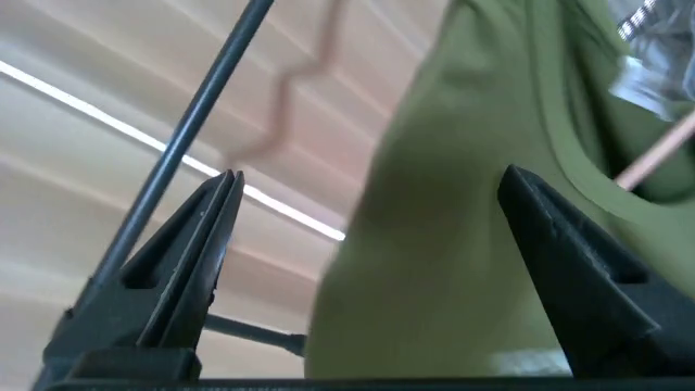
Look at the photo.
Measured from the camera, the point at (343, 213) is 0.714 m away.
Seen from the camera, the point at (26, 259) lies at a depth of 0.440 m.
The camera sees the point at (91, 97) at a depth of 0.444 m.
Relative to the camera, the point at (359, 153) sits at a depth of 0.699 m.
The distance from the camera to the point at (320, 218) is 0.679 m.
